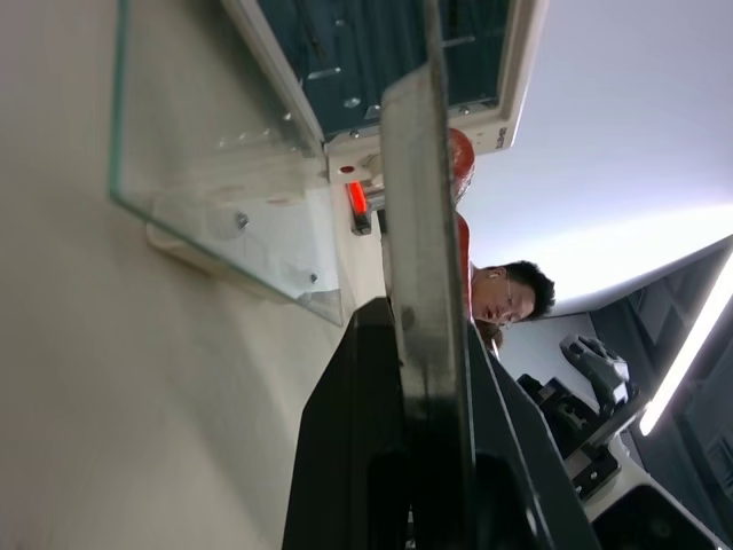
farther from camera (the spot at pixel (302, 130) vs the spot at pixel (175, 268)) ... The spot at pixel (302, 130)
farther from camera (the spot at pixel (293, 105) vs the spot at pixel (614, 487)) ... The spot at pixel (293, 105)
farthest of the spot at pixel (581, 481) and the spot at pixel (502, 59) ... The spot at pixel (502, 59)
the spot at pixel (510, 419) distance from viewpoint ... 0.07 m
